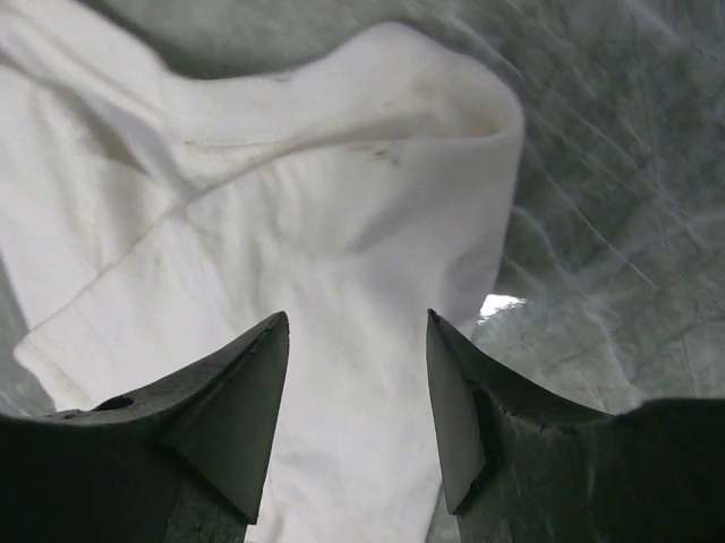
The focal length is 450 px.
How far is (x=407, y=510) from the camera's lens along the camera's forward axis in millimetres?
224

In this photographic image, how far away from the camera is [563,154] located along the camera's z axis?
12.6 centimetres

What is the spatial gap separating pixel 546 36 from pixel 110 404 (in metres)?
0.130

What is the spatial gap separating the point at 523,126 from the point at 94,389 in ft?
0.944

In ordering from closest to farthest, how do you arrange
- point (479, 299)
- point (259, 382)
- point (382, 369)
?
point (259, 382), point (479, 299), point (382, 369)

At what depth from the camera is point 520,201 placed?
13.6cm

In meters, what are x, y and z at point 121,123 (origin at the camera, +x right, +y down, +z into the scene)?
(-0.099, -0.058, 0.175)

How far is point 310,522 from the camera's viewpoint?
26.1 cm

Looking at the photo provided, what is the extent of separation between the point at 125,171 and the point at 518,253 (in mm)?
161

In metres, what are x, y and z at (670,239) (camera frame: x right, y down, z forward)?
(0.086, -0.009, 0.126)

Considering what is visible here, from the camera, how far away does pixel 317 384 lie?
20.5 cm

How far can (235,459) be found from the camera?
93 millimetres

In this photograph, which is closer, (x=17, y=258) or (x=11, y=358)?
(x=17, y=258)

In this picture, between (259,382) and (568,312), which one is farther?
(568,312)

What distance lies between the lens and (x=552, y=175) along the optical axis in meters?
0.129

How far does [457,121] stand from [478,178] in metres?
0.019

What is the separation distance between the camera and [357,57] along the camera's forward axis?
133 mm

